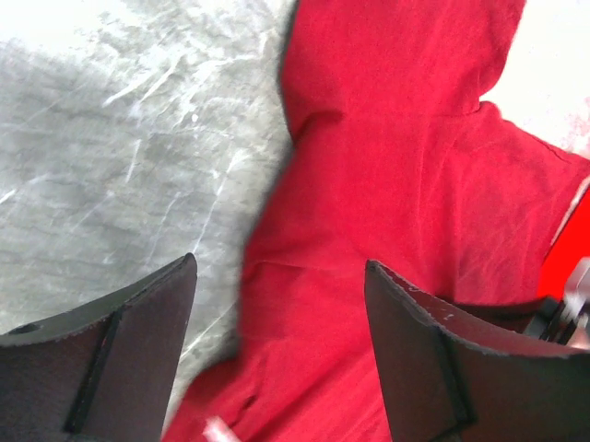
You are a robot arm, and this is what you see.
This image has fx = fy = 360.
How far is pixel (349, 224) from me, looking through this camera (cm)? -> 25.0 centimetres
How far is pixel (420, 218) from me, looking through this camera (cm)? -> 31.5 centimetres
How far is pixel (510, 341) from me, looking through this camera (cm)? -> 6.8 centimetres
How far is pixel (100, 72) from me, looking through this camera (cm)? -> 14.3 centimetres
